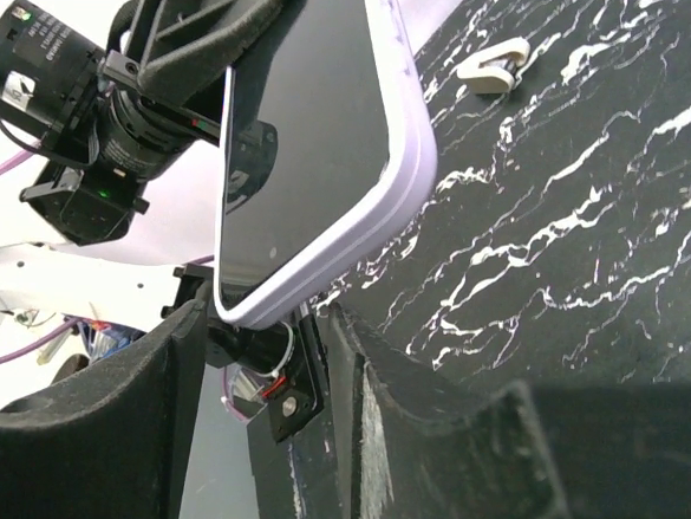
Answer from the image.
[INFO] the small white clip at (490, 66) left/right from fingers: Right: 20.8 centimeters.
